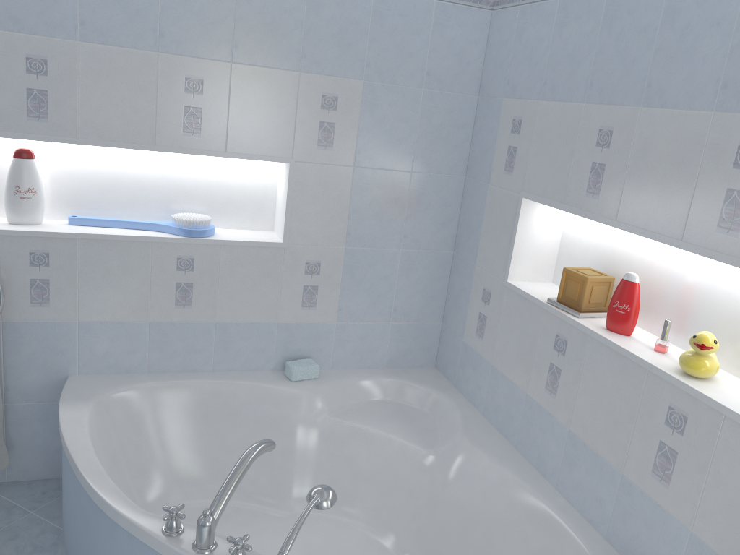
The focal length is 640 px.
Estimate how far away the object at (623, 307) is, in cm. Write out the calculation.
Opposite edges: (631, 272), (618, 333)
Actual size ≈ 19.0 cm
Size in the image = √((631 − 618)² + (333 − 272)²) = 62 px
Distance from the camera = focal length × actual size / size in the image = 640 × 19.0 / 62 = 196.1 cm
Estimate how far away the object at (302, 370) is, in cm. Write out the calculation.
Opposite edges: (284, 371), (319, 367)
Actual size ≈ 14.7 cm
Size in the image = √((319 − 284)² + (371 − 367)²) = 35 px
Distance from the camera = focal length × actual size / size in the image = 640 × 14.7 / 35 = 268.8 cm
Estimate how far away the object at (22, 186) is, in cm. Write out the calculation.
Opposite edges: (23, 148), (23, 224)
Actual size ≈ 27.7 cm
Size in the image = 224 − 148 = 76 px
Distance from the camera = focal length × actual size / size in the image = 640 × 27.7 / 76 = 233.3 cm
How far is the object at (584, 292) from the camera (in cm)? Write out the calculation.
Opposite edges: (547, 299), (610, 299)
Actual size ≈ 21.0 cm
Size in the image = 610 − 547 = 63 px
Distance from the camera = focal length × actual size / size in the image = 640 × 21.0 / 63 = 213.3 cm
